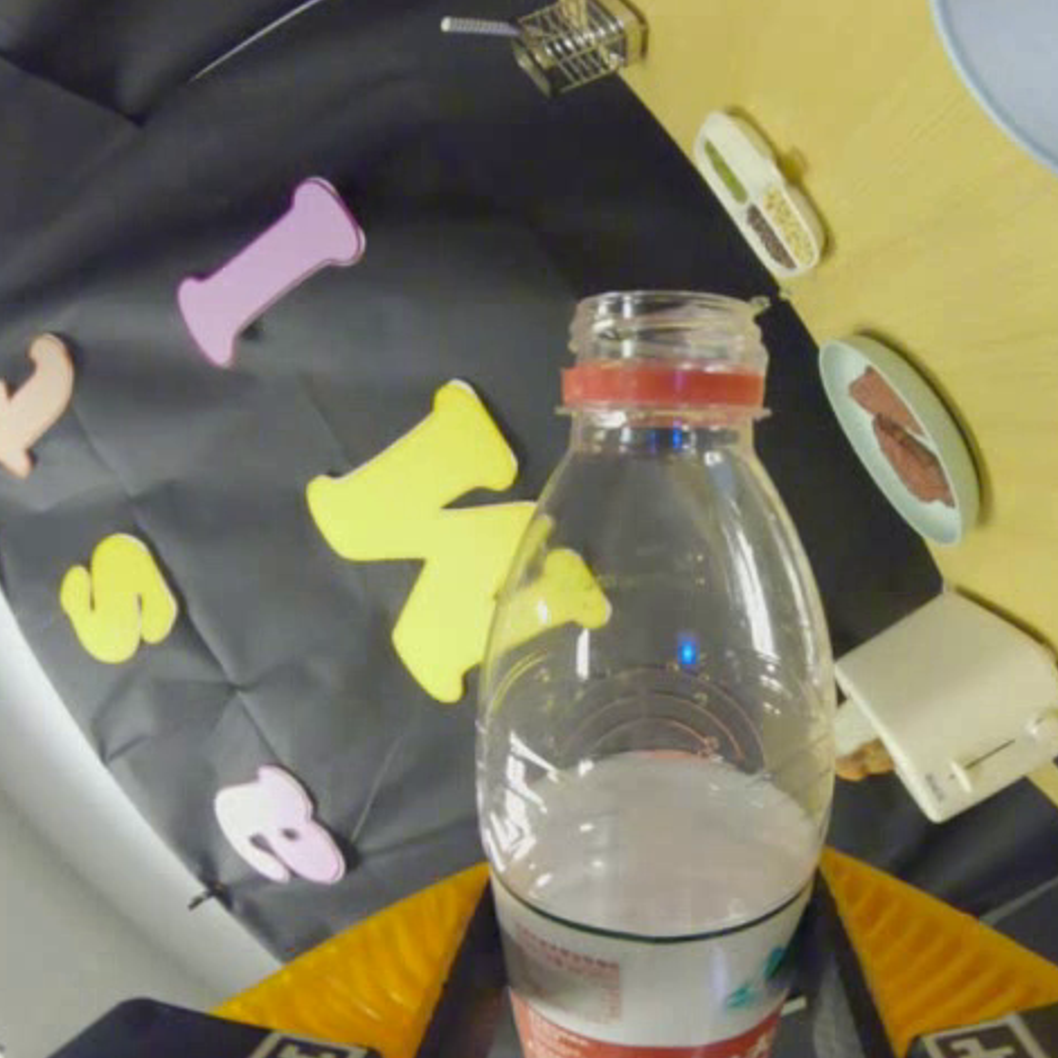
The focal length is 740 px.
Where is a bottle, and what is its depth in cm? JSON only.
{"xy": [653, 714], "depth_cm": 9.8}
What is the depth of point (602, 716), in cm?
9.9
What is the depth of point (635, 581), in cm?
9.9
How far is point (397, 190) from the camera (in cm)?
72.3
